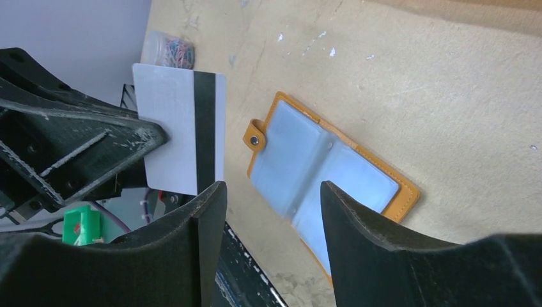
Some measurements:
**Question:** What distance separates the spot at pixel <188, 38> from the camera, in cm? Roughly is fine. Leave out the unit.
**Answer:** 43

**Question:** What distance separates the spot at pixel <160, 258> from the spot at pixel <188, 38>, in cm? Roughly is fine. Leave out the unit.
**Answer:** 43

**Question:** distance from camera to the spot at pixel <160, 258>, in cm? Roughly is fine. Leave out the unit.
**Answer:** 6

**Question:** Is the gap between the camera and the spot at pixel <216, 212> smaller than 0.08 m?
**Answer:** No.

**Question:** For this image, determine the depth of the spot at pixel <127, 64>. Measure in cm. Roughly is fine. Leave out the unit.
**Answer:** 62

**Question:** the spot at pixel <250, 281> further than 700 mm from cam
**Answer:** No.

